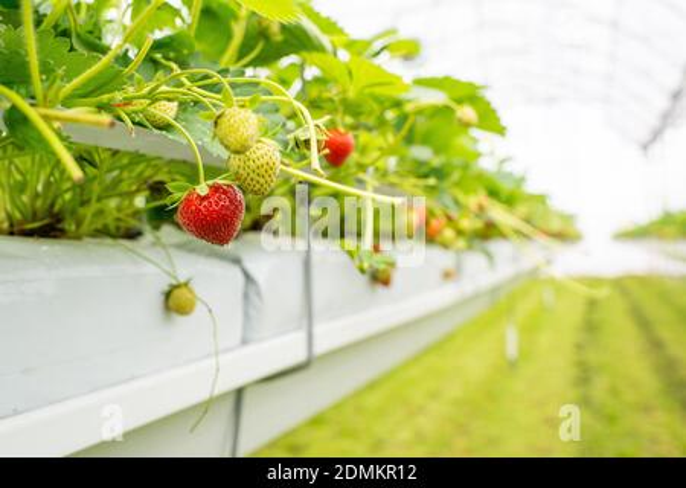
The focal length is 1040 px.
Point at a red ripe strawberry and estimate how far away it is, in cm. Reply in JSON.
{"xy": [212, 214], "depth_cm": 54.7}
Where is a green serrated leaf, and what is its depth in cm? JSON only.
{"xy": [374, 78], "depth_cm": 78.1}
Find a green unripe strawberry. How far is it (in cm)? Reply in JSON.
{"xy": [256, 168], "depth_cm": 51.1}
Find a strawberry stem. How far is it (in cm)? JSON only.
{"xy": [340, 186], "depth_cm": 54.0}
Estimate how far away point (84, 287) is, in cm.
67.1
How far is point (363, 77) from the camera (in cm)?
78.3
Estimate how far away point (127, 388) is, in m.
0.694
